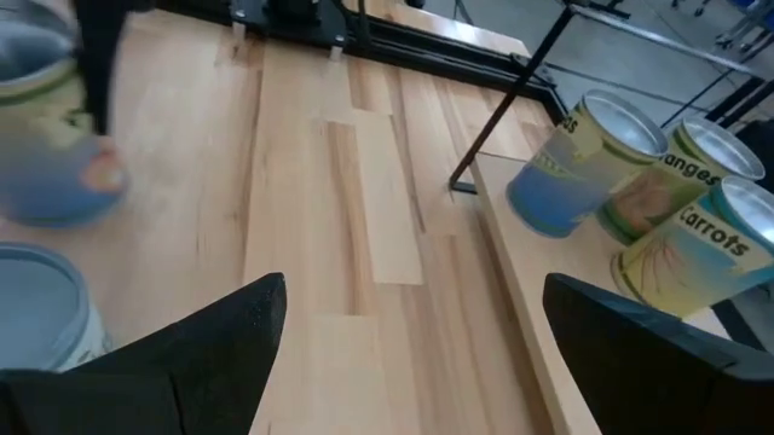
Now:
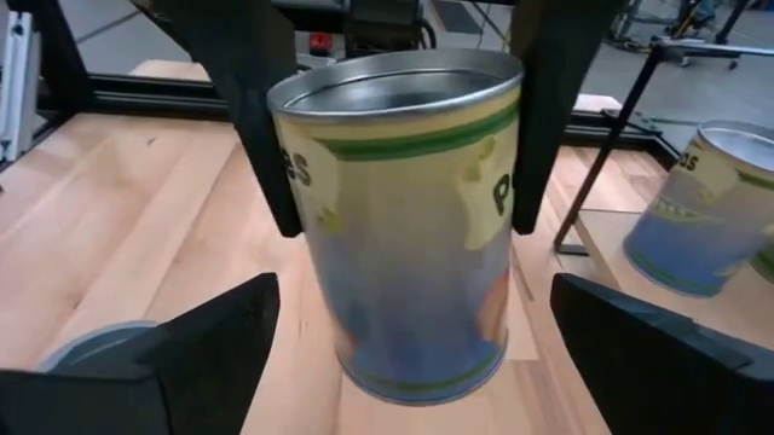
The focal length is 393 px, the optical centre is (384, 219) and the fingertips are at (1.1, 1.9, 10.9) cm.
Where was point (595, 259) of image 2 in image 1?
[482, 198]
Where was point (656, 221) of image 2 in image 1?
[535, 173]
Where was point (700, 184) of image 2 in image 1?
[574, 146]
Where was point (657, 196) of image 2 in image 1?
[540, 150]
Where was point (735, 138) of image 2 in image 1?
[607, 108]
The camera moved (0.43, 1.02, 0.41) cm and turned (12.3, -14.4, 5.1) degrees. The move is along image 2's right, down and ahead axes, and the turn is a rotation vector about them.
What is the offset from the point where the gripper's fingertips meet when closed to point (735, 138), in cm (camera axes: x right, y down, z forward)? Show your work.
In image 1: (607, 108)
Lens distortion: small
With the camera's turn undone = (607, 108) rotated by (-12.3, 14.4, -5.1) degrees = (738, 156)
Shift in y = 156 - 138 = 18 px
Pixels from centre = 156 - 219 = -63 px
Depth = (focal length · move down - pixels from centre · move ahead) / shift = (393 · 1.02 - (-63) · 0.41) / 18 = (400.86 - (-25.83)) / 18 = 426.69 / 18 = 23.7 cm
Right of the camera ≈ 21.6 cm
Down from the camera ≈ -5.0 cm
Offset = (right, down, depth) - fingertips = (21.6, -5.0, 23.7) - (1.1, 1.9, 10.9) = (20.5, -6.9, 12.8) cm
Between the fingers? no
